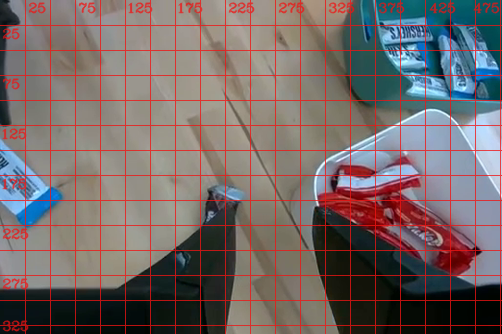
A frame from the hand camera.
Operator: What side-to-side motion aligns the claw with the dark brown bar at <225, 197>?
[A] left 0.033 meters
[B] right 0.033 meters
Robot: [A]
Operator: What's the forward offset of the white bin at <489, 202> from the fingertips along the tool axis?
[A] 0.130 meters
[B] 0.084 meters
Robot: [A]
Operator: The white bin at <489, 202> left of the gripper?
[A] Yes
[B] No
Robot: [B]
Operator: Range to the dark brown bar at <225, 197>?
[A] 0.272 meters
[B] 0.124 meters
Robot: [A]
